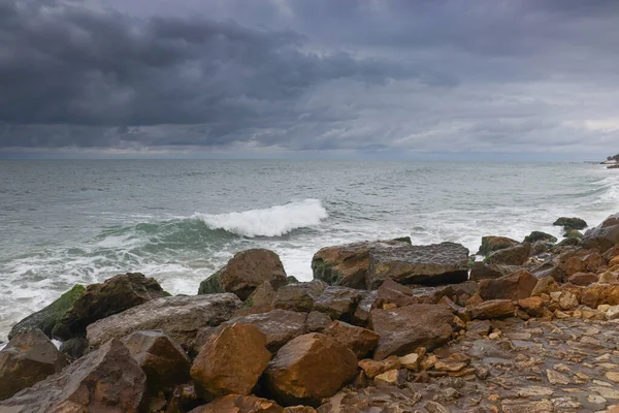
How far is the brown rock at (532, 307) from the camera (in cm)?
634.4
